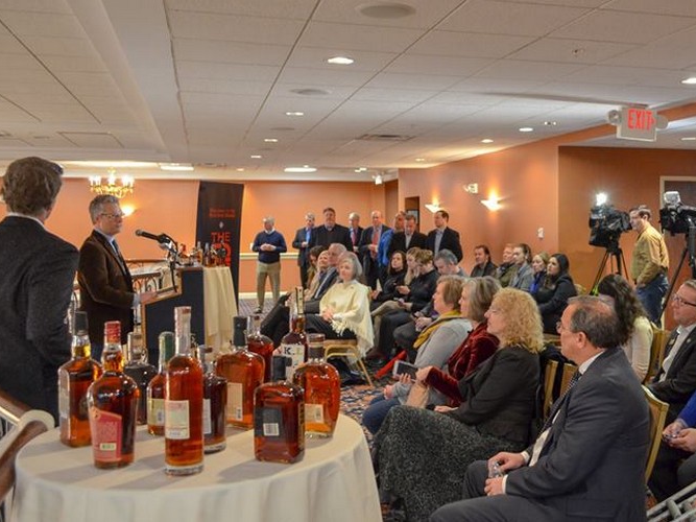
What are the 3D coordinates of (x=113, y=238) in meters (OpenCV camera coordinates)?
(-1.29, -0.12, 3.94)

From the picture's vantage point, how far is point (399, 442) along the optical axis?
3.01m

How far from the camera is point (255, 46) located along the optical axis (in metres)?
4.47

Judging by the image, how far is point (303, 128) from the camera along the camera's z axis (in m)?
8.41

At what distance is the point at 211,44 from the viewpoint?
443 centimetres

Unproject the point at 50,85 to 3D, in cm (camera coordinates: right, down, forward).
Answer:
(-259, -153, 625)

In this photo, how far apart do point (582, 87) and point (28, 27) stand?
4.11m

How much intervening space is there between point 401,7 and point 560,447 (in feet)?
7.90

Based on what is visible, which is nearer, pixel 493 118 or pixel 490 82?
pixel 490 82

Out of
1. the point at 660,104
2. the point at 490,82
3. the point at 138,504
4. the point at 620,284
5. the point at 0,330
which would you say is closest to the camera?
the point at 138,504

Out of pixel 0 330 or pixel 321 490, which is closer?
pixel 321 490

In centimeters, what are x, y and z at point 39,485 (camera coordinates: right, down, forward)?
(-59, 43, 138)

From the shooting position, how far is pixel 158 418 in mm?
1656

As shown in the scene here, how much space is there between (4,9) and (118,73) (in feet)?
6.20

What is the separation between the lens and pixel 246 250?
651 inches

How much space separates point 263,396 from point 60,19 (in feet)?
11.9

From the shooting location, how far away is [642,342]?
150 inches

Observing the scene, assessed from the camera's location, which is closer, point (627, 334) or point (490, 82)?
point (627, 334)

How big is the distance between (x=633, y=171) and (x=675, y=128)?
1657 millimetres

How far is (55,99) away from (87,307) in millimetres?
3997

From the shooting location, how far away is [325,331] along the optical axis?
5.88 m

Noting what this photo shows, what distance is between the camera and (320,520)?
1.49 meters

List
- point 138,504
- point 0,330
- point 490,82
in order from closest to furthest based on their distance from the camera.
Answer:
point 138,504, point 0,330, point 490,82
